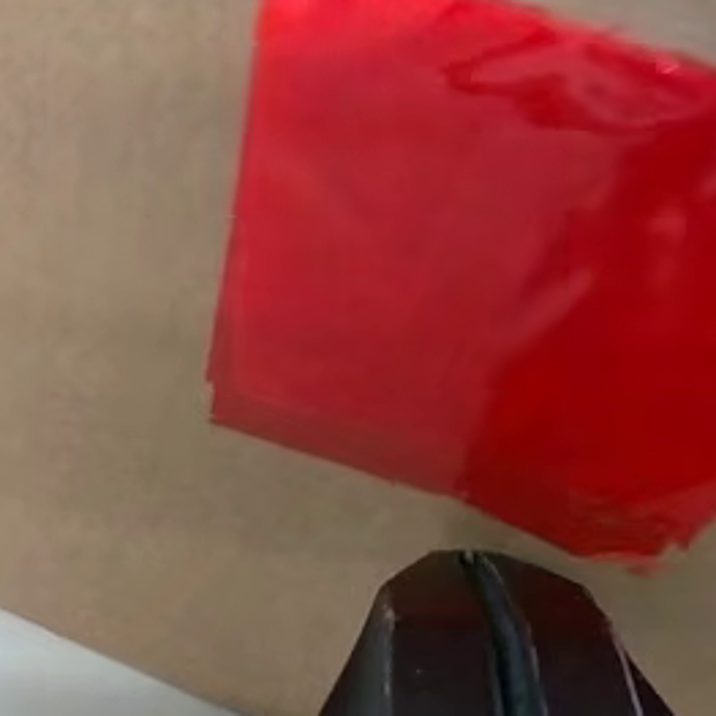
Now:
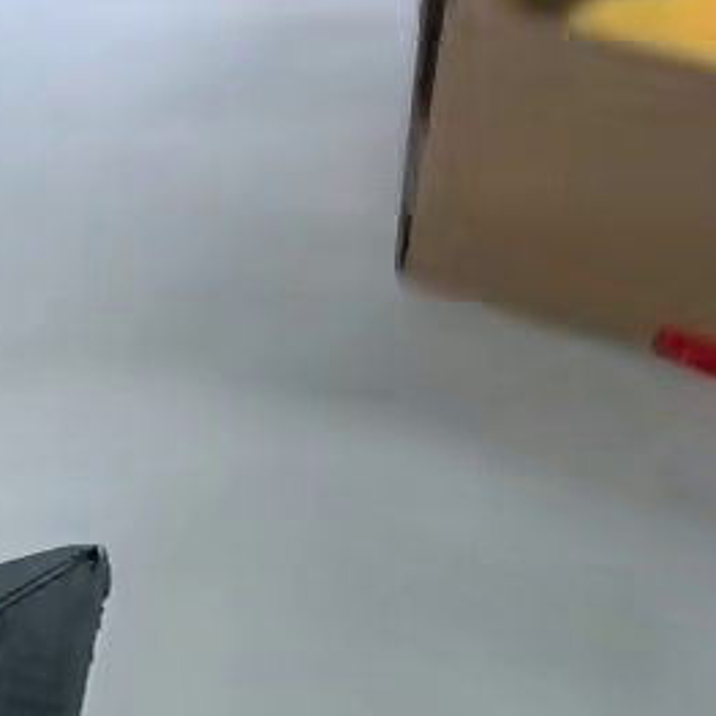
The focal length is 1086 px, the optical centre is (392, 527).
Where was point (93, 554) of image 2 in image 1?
on the gripper
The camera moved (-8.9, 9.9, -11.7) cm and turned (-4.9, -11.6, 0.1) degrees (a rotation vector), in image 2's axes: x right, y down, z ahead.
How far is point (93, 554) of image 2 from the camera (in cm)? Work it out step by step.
Match in image 1: it moves with the camera, so can't triangulate
Depth ≈ 10.3 cm
